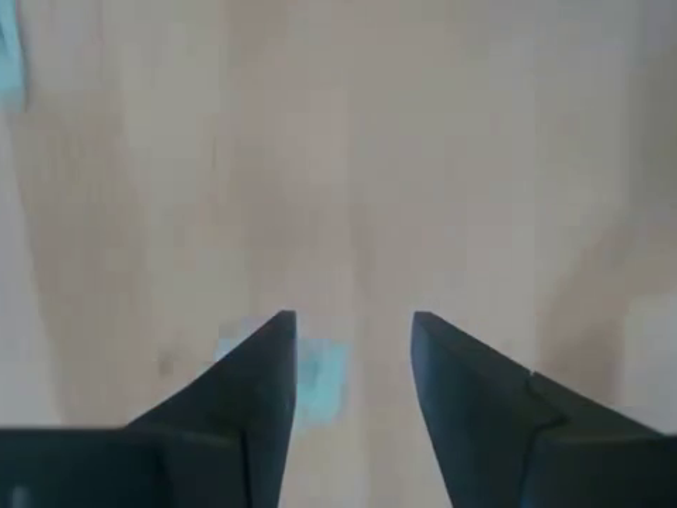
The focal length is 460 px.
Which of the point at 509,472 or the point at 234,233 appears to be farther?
the point at 234,233

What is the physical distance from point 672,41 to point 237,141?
21.5 centimetres

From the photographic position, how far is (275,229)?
209 millimetres

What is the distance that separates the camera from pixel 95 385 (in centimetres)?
20.4

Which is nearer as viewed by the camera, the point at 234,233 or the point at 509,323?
the point at 234,233

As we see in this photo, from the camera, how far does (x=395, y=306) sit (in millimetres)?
227

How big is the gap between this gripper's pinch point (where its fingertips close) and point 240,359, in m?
0.041

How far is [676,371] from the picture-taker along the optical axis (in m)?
0.266

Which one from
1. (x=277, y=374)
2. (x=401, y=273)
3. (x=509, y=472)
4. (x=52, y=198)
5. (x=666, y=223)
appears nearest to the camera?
(x=509, y=472)

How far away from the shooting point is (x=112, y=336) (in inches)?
7.95

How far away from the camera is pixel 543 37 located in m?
0.219

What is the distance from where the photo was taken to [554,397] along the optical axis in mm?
66

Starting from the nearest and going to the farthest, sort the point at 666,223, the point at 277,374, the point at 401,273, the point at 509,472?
the point at 509,472, the point at 277,374, the point at 401,273, the point at 666,223

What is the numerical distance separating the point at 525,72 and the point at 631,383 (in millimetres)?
177

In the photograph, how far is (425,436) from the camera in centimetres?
24.2

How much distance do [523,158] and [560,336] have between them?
0.095 metres

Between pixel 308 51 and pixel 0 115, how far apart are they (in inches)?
5.16

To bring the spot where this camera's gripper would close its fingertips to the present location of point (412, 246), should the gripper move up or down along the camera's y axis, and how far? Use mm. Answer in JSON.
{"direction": "up", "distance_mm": 22}

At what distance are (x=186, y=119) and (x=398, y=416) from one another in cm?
17.6

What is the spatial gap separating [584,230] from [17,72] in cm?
27.0

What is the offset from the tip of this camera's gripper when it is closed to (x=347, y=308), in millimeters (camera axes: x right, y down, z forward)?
(1, 8, 112)

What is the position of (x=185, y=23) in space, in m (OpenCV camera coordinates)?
(-0.064, -0.097, 0.187)

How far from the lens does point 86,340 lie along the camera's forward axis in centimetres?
20.0

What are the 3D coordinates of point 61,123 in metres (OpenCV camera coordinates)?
(-0.116, -0.055, 0.184)

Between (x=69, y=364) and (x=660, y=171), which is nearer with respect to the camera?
(x=69, y=364)

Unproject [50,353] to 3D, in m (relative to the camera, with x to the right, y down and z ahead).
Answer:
(-0.130, 0.045, 0.198)

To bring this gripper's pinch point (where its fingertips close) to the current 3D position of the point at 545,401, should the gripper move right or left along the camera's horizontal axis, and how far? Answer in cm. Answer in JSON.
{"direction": "right", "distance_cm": 2.5}
